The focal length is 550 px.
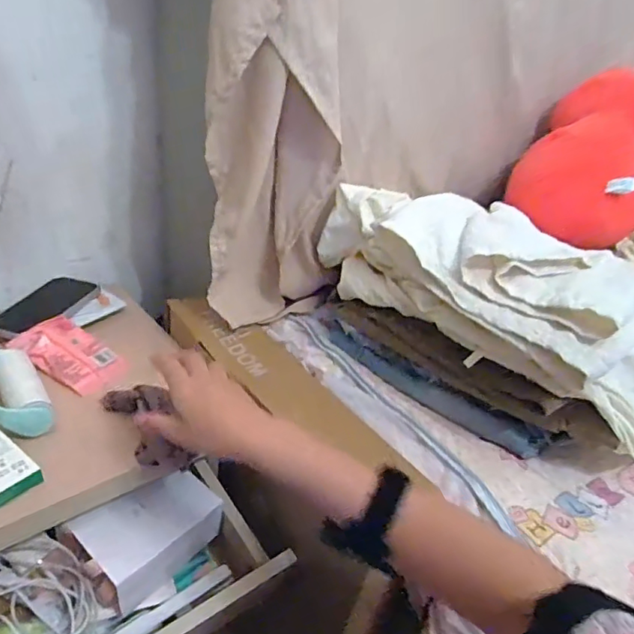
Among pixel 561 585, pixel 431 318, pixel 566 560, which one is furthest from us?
pixel 431 318

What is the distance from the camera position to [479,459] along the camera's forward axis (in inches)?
22.13

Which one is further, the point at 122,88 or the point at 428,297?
the point at 122,88

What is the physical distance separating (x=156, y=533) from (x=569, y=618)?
0.43 metres

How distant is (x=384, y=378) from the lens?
0.66 meters

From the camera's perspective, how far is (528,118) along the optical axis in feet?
3.23

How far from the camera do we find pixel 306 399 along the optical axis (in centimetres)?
61.6

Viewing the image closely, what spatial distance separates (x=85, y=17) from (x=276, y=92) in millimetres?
269

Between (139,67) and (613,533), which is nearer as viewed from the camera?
(613,533)

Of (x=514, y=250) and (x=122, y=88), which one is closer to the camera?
(x=514, y=250)

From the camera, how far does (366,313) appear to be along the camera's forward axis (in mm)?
656

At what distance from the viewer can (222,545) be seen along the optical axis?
63.0 cm

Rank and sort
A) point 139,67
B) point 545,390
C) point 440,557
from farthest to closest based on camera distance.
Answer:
point 139,67 > point 545,390 > point 440,557

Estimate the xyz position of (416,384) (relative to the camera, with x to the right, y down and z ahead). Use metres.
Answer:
(0.114, 0.082, 0.641)

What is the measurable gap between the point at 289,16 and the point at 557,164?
489 mm

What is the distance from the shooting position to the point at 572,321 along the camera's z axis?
20.20 inches

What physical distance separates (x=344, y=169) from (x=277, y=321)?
20.1 centimetres

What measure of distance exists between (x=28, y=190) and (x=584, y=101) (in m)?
0.85

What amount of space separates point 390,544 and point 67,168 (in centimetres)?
66.1

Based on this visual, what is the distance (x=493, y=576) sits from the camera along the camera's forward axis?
1.100 feet

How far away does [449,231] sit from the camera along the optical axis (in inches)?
24.41

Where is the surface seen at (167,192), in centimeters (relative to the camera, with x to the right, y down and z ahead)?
(-23.1, -18.6, 84.6)

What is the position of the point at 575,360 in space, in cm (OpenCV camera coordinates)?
(22.5, 4.1, 49.8)
